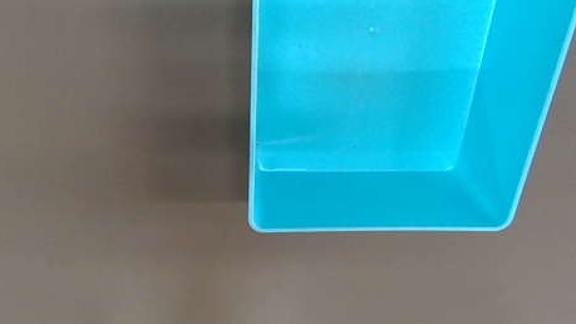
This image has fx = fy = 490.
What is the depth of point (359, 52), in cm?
47.2
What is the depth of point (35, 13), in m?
0.454
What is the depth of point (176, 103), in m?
0.496
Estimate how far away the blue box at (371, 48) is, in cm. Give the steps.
Physical span ≈ 25.6 cm
Edge pixels: (254, 48), (566, 48)
Span in pixels = 566 - 254 = 312 px
Depth = focal length · physical span / span in pixels = 490 · 25.6 / 312 = 40.2 cm
